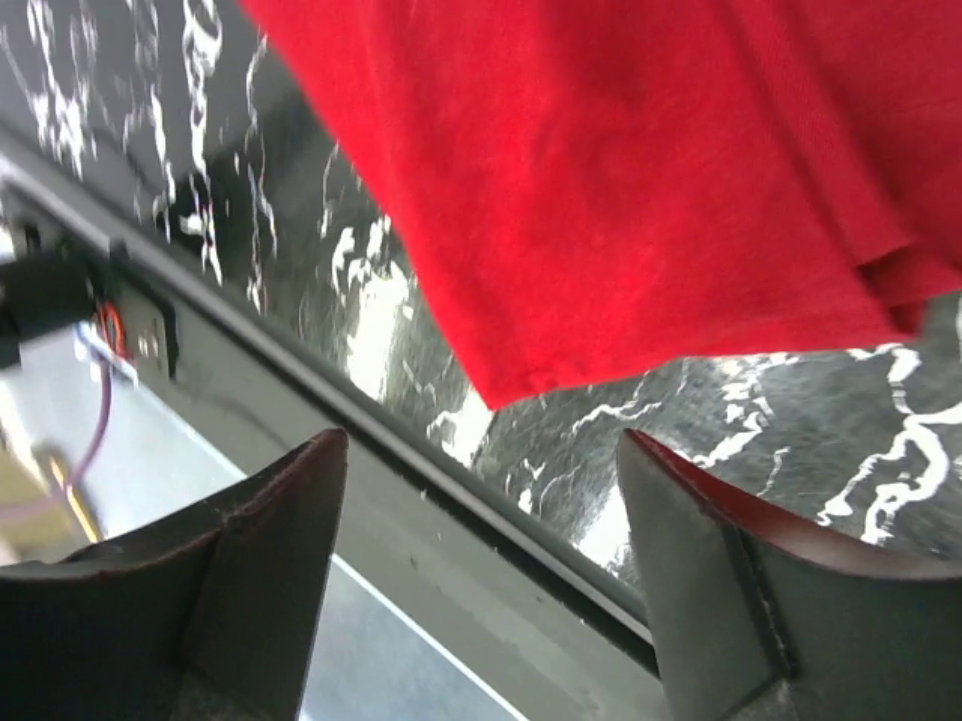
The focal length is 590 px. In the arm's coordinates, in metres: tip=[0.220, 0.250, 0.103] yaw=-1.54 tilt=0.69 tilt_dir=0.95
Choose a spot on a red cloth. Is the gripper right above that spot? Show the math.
Red cloth: pixel (626, 187)
Going straight down, the gripper lands at: (609, 331)
Error right in the picture ≈ 0.005 m
Error up in the picture ≈ 0.052 m
Picture right, in the arm's axes = (cos(yaw), sin(yaw)) = (cos(-1.54), sin(-1.54)) = (0.031, -1.000)
Picture up, in the arm's axes = (-sin(yaw), cos(yaw)) = (1.000, 0.031)
Move = error right * picture right + error up * picture up = 0.005 * (0.031, -1.000) + 0.052 * (1.000, 0.031) = (0.052, -0.003) m
Goal = tip + move = (0.220, 0.250) + (0.052, -0.003) = (0.272, 0.247) m
Length of the move = sqrt(0.052^2 + (-0.003)^2) = 0.052 m
Lined up (within 0.02 m)? 0.052 >= 0.02, so no
